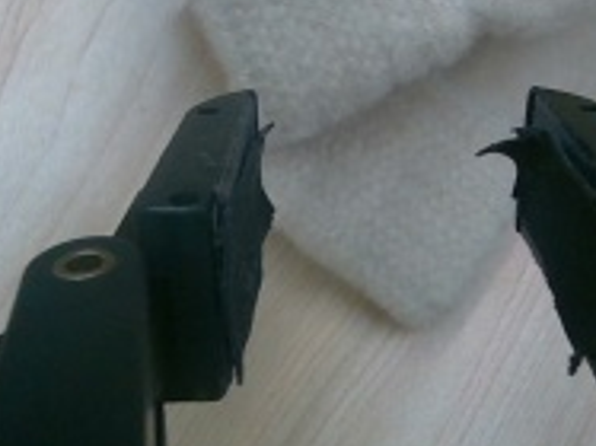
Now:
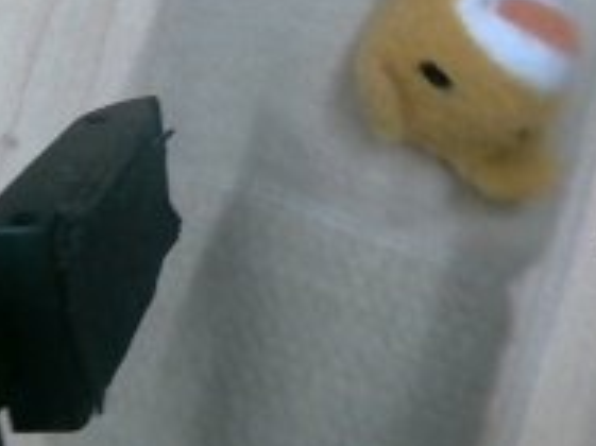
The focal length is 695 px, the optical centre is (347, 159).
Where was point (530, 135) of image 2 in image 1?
moved
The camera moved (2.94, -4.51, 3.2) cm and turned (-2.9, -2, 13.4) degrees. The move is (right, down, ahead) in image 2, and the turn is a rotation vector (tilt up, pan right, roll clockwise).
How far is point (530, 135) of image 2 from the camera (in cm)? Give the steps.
Same point in image 1: it moved, so can't triangulate
Depth by eye ≈ 11.5 cm
